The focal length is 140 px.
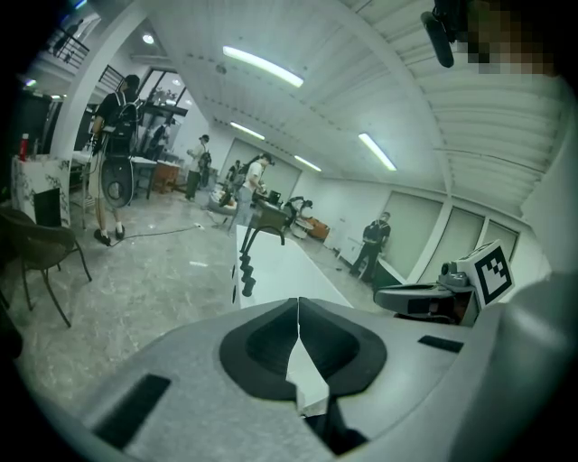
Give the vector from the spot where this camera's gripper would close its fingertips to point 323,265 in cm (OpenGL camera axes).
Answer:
(67.6, -72.8, -289.9)

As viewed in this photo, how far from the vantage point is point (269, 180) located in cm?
529.1

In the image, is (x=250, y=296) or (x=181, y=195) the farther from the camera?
(x=181, y=195)

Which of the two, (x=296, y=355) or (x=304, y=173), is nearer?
(x=296, y=355)

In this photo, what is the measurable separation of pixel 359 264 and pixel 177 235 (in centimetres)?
361.0

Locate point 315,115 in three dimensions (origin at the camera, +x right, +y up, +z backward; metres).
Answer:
(0.456, 2.422, -2.311)

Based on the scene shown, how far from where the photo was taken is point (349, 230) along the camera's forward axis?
4.316 metres

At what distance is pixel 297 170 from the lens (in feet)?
17.395

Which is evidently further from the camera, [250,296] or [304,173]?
[304,173]

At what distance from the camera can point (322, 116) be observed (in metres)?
2.279

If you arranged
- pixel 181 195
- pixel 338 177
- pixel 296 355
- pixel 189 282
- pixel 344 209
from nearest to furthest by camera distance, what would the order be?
pixel 296 355
pixel 189 282
pixel 181 195
pixel 344 209
pixel 338 177

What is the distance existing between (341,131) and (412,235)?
2936 mm

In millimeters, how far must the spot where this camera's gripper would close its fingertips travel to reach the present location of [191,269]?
1562

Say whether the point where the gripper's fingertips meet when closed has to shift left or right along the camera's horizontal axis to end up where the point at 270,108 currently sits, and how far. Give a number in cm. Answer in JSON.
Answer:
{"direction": "left", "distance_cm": 56.5}

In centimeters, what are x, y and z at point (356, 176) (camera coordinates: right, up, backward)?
(224.1, 197.6, -445.1)

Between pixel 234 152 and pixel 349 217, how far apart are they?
16.414 feet

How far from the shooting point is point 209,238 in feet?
6.243

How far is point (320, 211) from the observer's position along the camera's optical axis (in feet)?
18.829

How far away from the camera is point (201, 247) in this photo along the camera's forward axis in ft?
5.305

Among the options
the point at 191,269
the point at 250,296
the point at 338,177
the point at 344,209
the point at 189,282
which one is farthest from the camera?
the point at 338,177

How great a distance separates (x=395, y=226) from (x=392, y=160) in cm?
167.4

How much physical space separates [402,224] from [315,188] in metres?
3.681

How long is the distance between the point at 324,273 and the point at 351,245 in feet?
4.666

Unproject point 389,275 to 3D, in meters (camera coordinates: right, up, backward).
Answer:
(1.892, -0.875, -2.303)

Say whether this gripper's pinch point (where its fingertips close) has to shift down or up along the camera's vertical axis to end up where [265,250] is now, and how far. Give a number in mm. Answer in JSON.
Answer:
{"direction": "down", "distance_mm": 157}

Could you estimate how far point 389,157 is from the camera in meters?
2.458

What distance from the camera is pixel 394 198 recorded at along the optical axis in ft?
10.921
